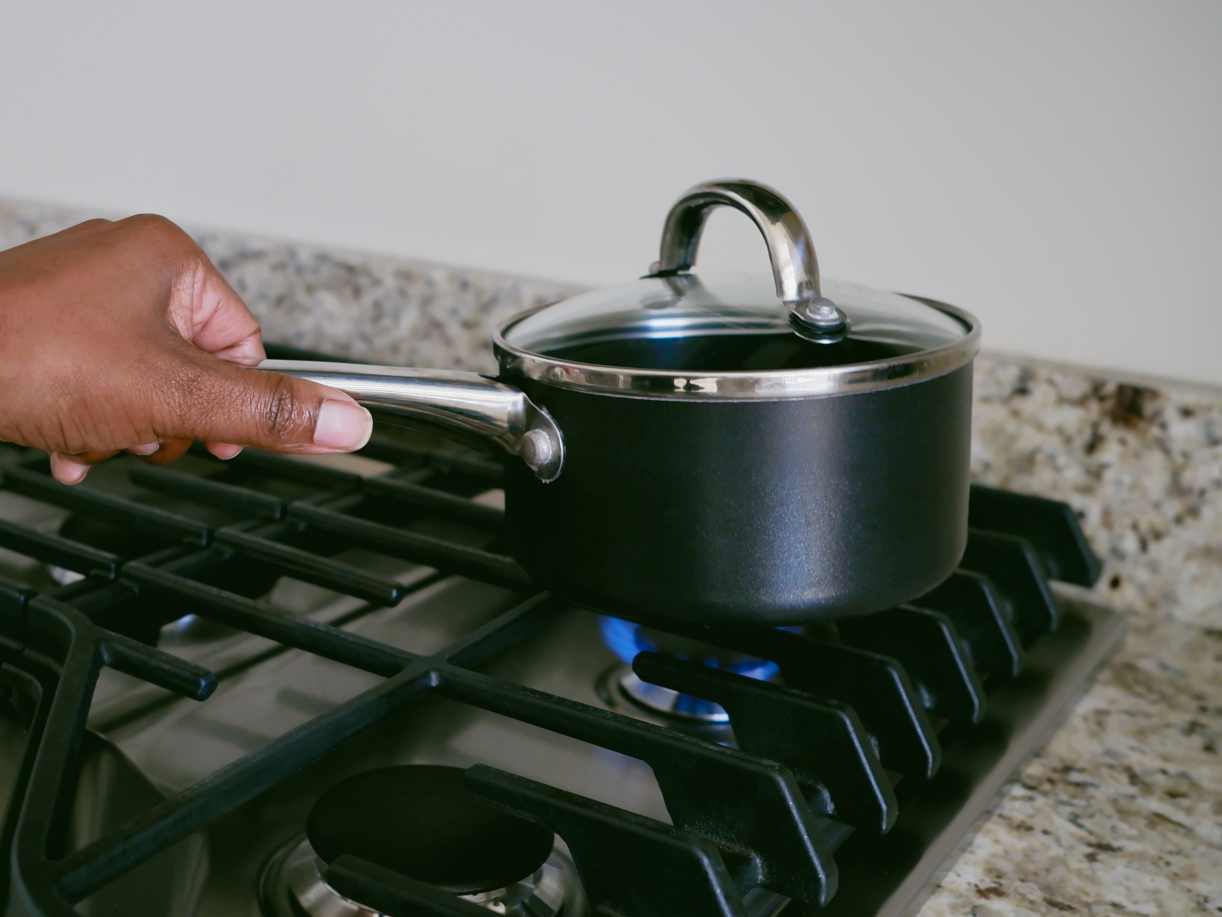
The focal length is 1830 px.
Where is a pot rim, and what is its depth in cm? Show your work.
Pixel: (742, 377)
Endpoints: (502, 372), (976, 353)
Size in the image = √((976 - 502)² + (372 - 353)²) = 474 px
True size ≈ 15.7 cm
Depth = focal length × true size / size in the image = 1830 × 15.7 / 474 = 60.6 cm
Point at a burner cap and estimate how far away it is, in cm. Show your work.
Pixel: (427, 829)
Endpoints: (313, 806), (548, 855)
Size in the image = √((548 - 313)² + (855 - 806)²) = 240 px
True size ≈ 7.8 cm
Depth = focal length × true size / size in the image = 1830 × 7.8 / 240 = 59.5 cm
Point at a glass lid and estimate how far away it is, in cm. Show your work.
Pixel: (738, 322)
Endpoints: (497, 335), (976, 322)
Size in the image = √((976 - 497)² + (335 - 322)²) = 479 px
True size ≈ 16.7 cm
Depth = focal length × true size / size in the image = 1830 × 16.7 / 479 = 63.8 cm
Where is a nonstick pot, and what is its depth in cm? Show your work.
Pixel: (715, 434)
Endpoints: (261, 366), (965, 449)
Size in the image = √((965 - 261)² + (449 - 366)²) = 709 px
True size ≈ 24.1 cm
Depth = focal length × true size / size in the image = 1830 × 24.1 / 709 = 62.2 cm
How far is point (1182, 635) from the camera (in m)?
0.789
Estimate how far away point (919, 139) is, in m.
0.828
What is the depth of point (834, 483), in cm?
60.8
